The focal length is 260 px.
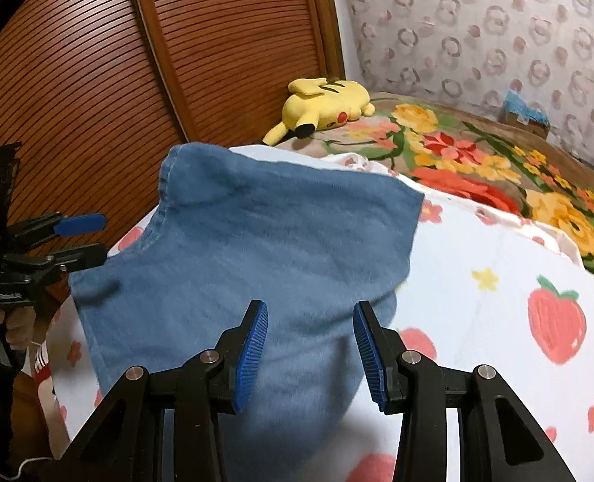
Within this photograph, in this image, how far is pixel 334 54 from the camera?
0.887 meters

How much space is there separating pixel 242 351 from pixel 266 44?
87.3 cm

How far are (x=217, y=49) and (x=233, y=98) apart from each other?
0.165 m

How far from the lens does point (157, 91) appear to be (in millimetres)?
492

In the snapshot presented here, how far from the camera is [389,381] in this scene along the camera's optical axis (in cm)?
6.7

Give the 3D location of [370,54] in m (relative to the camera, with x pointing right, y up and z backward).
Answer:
(0.525, 1.395, -1.504)

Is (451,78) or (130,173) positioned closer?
(130,173)

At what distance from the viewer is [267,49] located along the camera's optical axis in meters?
0.660

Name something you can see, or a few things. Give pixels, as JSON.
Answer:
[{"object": "wooden slatted wardrobe door", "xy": [80, 81]}]

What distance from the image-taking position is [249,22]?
0.559 m

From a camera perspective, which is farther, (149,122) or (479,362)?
(149,122)

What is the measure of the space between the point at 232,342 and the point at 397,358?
0.192 feet

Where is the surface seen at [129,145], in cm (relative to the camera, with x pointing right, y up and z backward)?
(-40.6, 22.7, -49.8)

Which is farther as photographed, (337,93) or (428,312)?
(337,93)

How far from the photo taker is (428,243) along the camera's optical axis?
0.197 metres

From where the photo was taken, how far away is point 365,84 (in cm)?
174.5

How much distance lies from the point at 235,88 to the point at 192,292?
681mm

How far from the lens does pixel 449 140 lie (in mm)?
795
